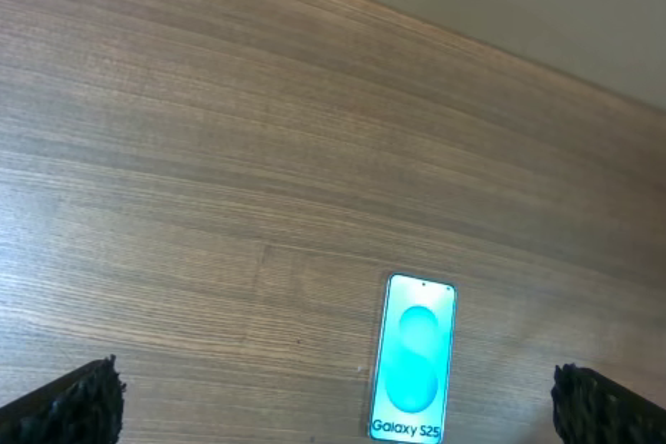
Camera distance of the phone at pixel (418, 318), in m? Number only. 0.431
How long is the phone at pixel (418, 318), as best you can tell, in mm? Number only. 145
